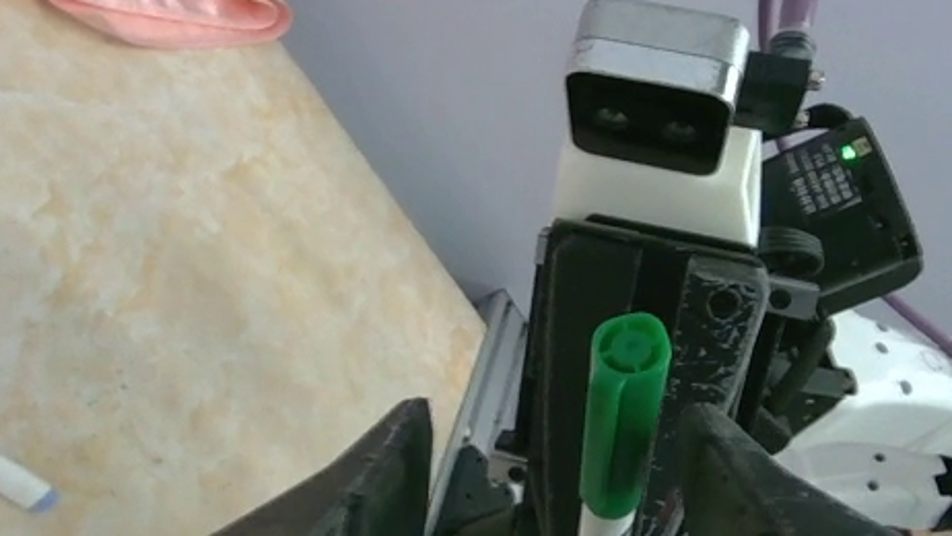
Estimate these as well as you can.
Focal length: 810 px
**Question:** How far do I need to slide sideways to line up with the green pen cap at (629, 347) in inches?
**Answer:** Right: 0.5 inches.

